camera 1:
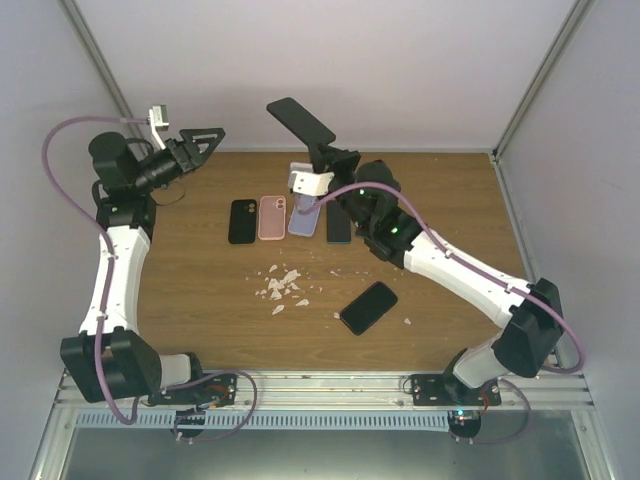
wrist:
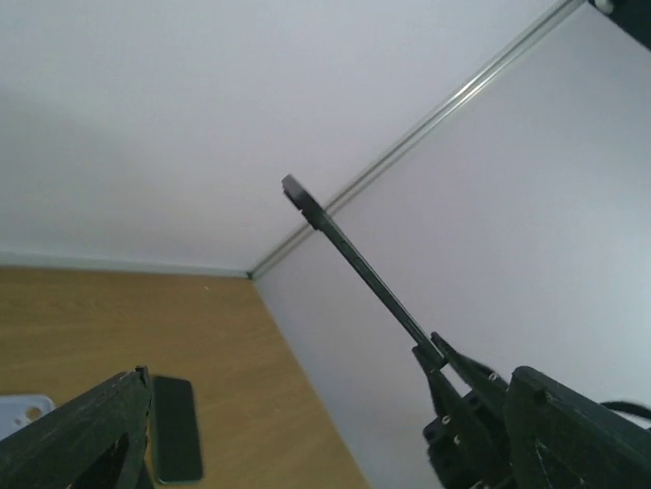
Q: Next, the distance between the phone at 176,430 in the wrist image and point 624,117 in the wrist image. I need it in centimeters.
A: 93.3 cm.
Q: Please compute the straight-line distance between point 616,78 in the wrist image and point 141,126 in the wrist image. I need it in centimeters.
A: 84.5 cm.
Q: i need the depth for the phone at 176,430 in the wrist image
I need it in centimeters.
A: 54.8 cm.
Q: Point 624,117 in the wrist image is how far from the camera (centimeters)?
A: 75.9 cm.
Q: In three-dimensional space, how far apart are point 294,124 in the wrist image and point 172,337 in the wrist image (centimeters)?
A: 40.3 cm.
